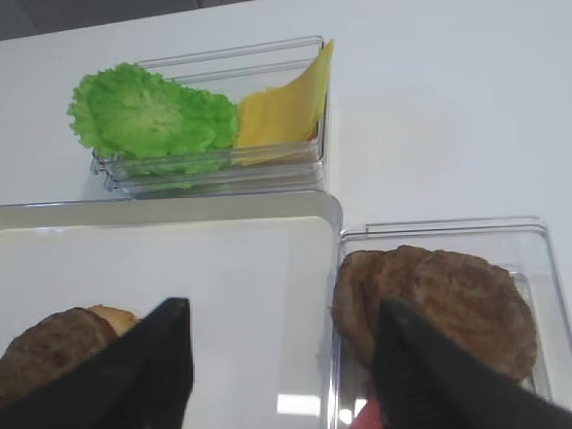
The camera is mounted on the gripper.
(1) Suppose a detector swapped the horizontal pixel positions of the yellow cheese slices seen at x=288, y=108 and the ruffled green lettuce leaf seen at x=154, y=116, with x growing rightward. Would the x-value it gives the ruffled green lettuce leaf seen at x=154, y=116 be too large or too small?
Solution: Too large.
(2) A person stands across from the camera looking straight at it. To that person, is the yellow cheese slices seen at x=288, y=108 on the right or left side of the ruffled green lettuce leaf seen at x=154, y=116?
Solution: Left.
